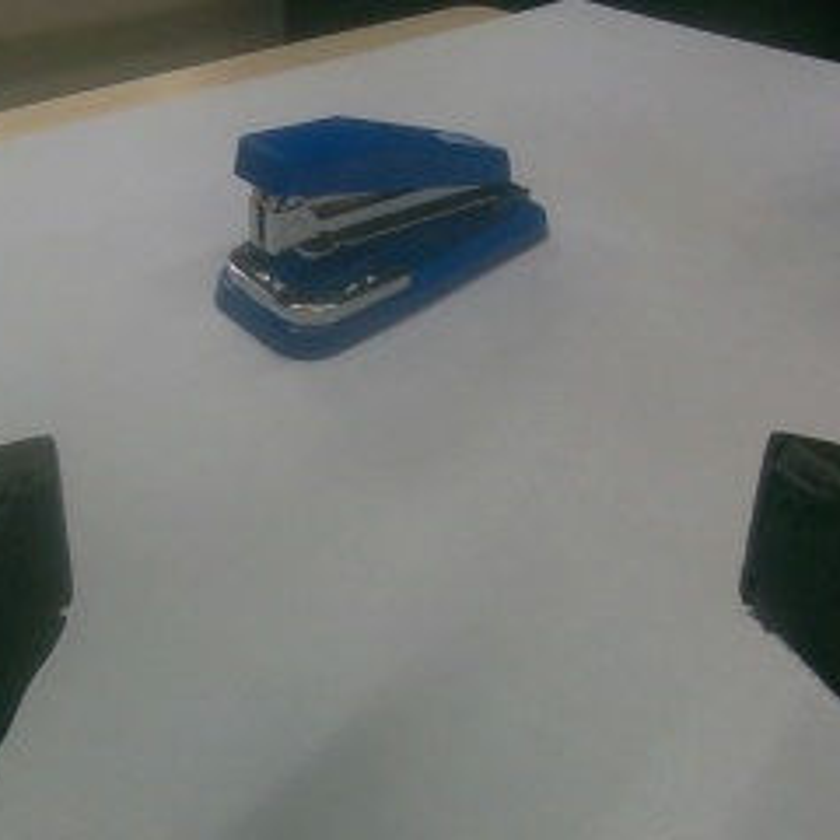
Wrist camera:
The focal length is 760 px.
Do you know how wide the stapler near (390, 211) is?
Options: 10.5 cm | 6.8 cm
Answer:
6.8 cm
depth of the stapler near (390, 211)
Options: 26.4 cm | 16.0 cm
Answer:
26.4 cm
